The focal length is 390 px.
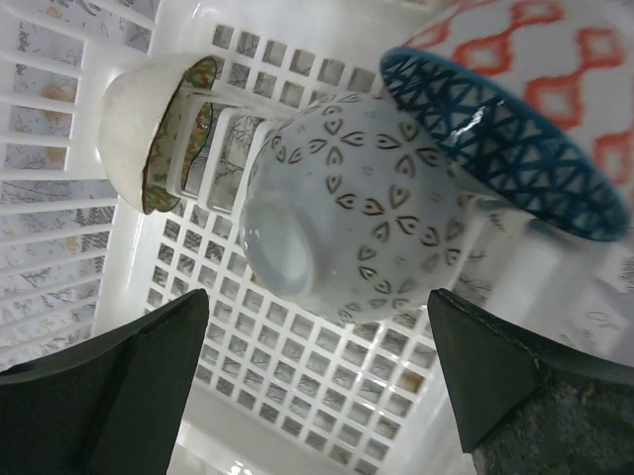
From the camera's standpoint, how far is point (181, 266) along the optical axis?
294 millimetres

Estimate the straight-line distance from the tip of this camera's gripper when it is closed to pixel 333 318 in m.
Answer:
0.030

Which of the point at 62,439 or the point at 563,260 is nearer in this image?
the point at 62,439

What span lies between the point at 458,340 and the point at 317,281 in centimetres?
6.4

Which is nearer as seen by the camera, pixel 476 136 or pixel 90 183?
pixel 476 136

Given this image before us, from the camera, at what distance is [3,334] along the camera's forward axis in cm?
39.5

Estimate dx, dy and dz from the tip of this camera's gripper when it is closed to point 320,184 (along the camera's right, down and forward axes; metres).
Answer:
(0.001, -0.041, 0.005)

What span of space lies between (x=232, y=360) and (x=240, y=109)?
0.181m

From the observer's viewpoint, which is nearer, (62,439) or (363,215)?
(62,439)

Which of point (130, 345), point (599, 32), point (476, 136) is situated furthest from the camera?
point (476, 136)

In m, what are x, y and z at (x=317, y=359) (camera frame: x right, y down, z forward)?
(-0.002, 0.082, 0.269)

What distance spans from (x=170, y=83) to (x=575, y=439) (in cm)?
20.4

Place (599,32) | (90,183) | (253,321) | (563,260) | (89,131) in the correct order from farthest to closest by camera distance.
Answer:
(90,183) → (253,321) → (89,131) → (563,260) → (599,32)

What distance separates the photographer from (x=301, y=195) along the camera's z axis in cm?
15.7

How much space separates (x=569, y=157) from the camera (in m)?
0.184

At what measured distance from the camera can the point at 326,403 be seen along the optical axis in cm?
27.3

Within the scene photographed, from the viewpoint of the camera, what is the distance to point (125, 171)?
196mm

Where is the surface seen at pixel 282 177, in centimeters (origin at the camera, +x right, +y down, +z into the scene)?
(-1.6, -2.7, 16.3)

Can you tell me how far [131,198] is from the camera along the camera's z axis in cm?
20.2

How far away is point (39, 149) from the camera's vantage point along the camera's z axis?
0.334 meters

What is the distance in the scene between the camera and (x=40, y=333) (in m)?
0.380

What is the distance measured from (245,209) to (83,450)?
0.124 meters

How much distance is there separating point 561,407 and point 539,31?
0.102m

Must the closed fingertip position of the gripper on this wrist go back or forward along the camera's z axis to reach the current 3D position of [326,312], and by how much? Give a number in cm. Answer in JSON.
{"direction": "forward", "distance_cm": 2.2}

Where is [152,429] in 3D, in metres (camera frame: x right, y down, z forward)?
(-0.041, 0.046, 0.094)

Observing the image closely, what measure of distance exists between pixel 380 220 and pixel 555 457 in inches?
3.82

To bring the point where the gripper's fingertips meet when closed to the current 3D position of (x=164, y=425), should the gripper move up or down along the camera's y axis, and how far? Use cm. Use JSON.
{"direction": "down", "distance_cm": 3.0}
